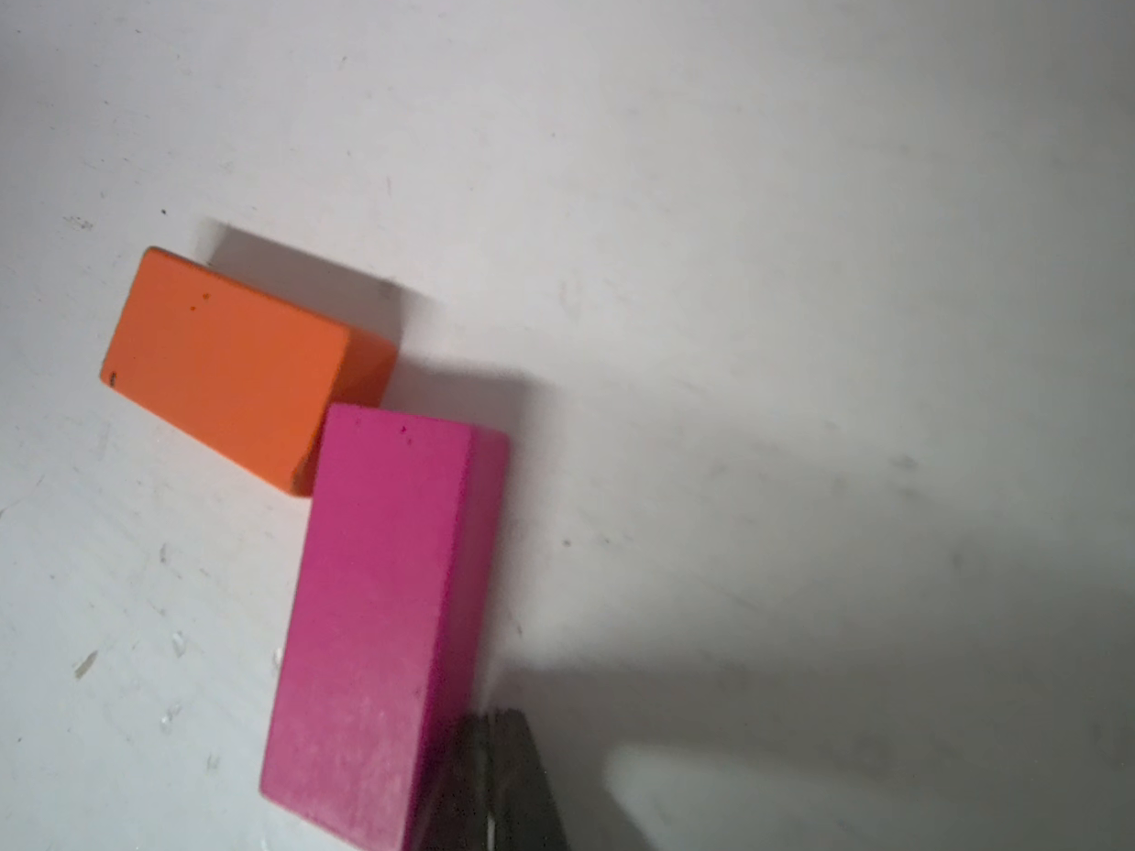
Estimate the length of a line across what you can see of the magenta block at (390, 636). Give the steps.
Actual size ≈ 3.1 cm
Opposite edges: (292, 619), (476, 652)
Size in the image = √((476 - 292)² + (652 - 619)²) = 187 px
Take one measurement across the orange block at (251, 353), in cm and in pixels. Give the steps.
Actual size ≈ 2.8 cm
Opposite edges: (214, 449), (274, 297)
Size in the image = √((274 - 214)² + (449 - 297)²) = 163 px
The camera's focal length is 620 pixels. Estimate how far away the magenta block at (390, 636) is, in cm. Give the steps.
Depth = focal length × actual size / size in the image = 620 × 3.1 / 187 = 10.3 cm
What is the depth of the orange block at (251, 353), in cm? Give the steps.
Depth = focal length × actual size / size in the image = 620 × 2.8 / 163 = 10.7 cm
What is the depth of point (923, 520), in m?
0.08
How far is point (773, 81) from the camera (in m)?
0.10
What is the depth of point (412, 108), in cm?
12.2
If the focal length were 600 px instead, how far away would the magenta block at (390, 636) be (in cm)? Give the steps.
Depth = focal length × actual size / size in the image = 600 × 3.1 / 187 = 9.9 cm
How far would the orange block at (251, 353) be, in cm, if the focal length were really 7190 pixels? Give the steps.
Depth = focal length × actual size / size in the image = 7190 × 2.8 / 163 = 123.5 cm
